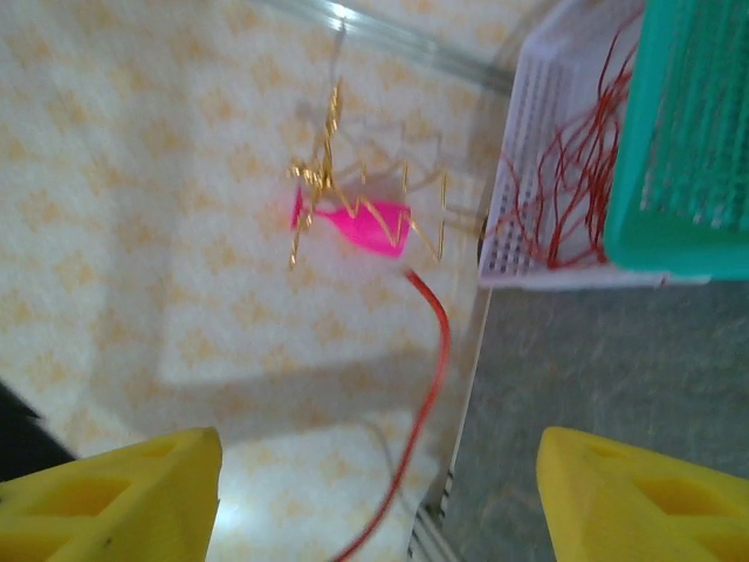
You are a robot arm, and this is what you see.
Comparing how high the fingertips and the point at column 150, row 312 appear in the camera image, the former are lower.
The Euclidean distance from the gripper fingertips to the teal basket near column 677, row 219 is 0.326 m.
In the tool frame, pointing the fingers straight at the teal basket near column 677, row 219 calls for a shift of 0.214 m right and 0.033 m down.
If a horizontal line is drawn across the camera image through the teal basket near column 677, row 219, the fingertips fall below it.
